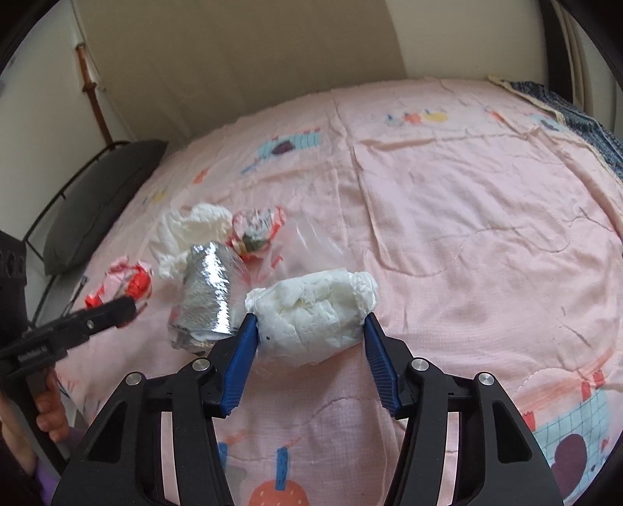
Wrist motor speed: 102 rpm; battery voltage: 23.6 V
Question: Camera-to-surface at x=372, y=129 range? Answer in a sentence.
Answer: It's 332 millimeters away.

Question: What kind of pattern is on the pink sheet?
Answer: Colourful cartoon-like printed shapes

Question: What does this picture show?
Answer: It shows a gripper picking up a crumpled white item from among wrappers and foil on a pink sheet.

Question: What's the distance to the surface at x=386, y=277 from the camera position? Tell me briefly.
Answer: 161 millimeters, roughly.

Question: Give the depth of the surface at x=356, y=252 relative to the camera. Tell me briefly.
Answer: 183 millimeters from the camera.

Question: Tell me how far into the scene the crushed silver foil packet located at x=206, y=296 sits, measured from the camera. Tell me briefly.
Answer: Roughly 132 millimeters.

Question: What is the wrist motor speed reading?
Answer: The wrist motor speed is 102 rpm.

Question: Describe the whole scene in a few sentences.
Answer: A black gripper with blue pads holds a crumpled white item above a pink sheet with colourful printed shapes. Next to it are a shiny silver piece, another crumpled white piece, and red and white wrappers. On the left, a hand is near a second black gripping tool, with a dark grey cushion behind it.

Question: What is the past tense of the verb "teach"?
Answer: The past tense of "teach" is "taught".

